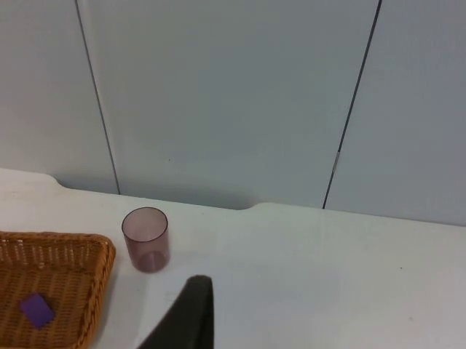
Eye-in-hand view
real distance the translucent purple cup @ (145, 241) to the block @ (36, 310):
18.1 cm
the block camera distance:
63.3 cm
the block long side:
4.7 cm
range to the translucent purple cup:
63.9 cm
